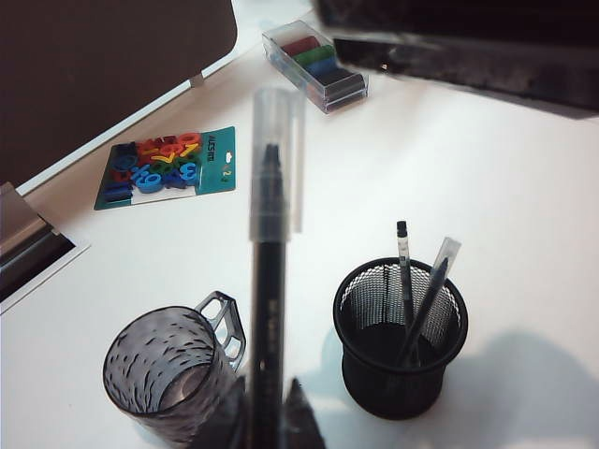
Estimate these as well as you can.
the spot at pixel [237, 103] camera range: 663 millimeters
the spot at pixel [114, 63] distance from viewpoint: 577 millimeters
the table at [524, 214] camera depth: 460 millimeters
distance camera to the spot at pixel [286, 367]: 376 millimeters
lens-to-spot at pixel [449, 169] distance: 517 millimeters
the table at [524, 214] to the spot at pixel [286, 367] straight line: 299 millimeters
